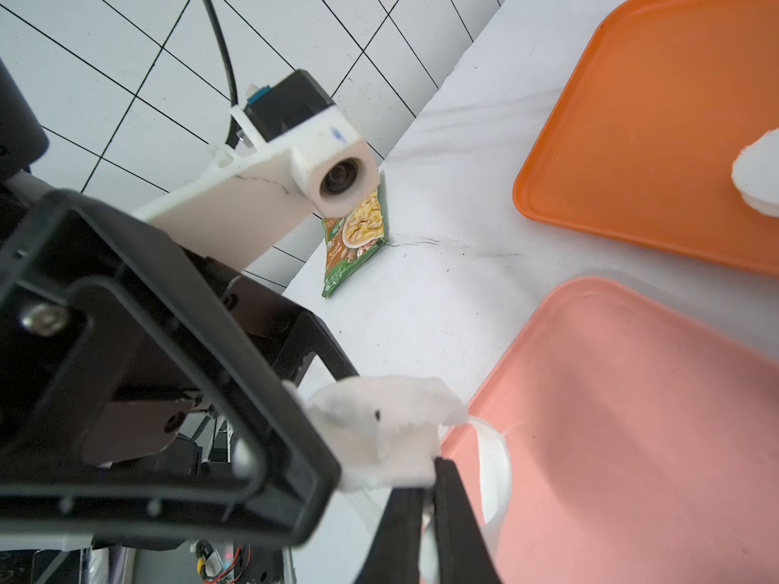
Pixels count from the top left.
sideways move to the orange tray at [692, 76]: right 211 mm
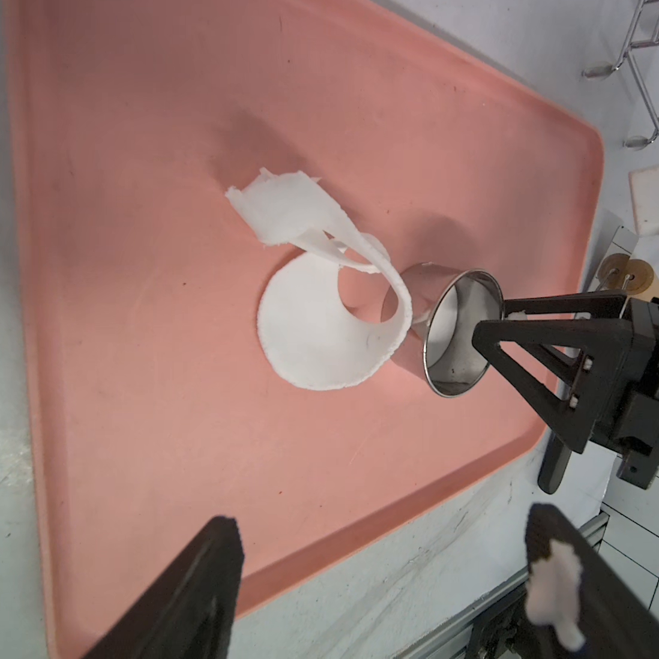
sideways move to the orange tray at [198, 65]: left 57 mm
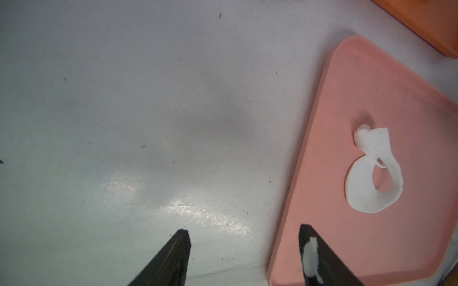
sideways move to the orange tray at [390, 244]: right 246 mm
